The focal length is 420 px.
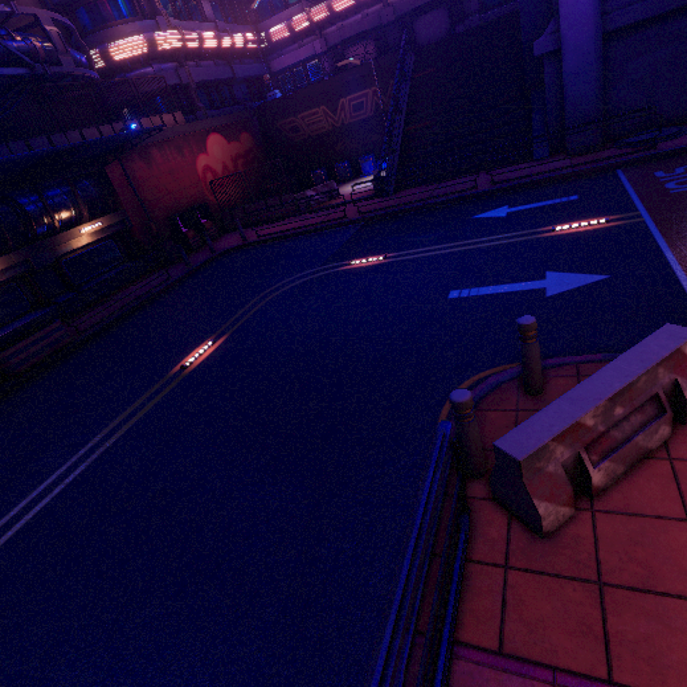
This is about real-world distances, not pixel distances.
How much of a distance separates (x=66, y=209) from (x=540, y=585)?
70.0ft

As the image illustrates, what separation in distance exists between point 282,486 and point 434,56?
2608 cm

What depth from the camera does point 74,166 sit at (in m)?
17.9

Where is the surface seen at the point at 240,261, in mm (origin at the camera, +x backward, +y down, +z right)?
(-18102, -3496, -4439)

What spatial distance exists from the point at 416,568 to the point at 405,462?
278 centimetres

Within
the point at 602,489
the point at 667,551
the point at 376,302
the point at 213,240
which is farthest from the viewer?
the point at 213,240

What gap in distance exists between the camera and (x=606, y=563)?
11.5ft

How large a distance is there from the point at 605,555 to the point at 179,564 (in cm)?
449

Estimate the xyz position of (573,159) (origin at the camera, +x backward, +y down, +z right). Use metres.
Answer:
(-15.30, -6.54, 8.19)

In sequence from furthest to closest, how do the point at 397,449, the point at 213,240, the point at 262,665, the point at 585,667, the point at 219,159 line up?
the point at 219,159
the point at 213,240
the point at 397,449
the point at 262,665
the point at 585,667

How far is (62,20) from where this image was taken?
17.4 m

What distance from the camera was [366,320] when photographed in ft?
30.6

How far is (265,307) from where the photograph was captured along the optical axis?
12.0m

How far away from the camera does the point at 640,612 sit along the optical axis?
3.15 meters

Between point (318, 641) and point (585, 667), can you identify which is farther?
point (318, 641)

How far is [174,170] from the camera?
75.3 feet

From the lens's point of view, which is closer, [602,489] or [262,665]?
[262,665]

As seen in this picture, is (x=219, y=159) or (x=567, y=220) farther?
(x=219, y=159)

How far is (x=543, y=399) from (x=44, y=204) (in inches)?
782

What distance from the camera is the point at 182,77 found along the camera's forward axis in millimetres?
24027

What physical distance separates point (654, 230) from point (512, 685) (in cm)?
927

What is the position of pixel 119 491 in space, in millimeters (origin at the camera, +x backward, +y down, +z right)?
(-6588, 2339, -3529)

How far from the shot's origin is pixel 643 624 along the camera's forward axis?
308 cm
